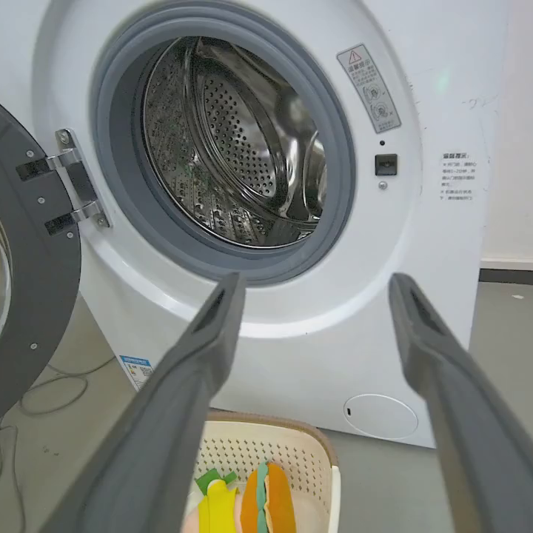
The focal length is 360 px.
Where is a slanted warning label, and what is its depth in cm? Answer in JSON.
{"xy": [356, 60], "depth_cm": 32.8}
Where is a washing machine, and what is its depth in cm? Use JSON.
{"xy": [188, 141], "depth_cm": 78.3}
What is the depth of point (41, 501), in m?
0.60
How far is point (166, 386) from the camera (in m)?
0.07
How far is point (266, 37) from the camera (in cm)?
33.6
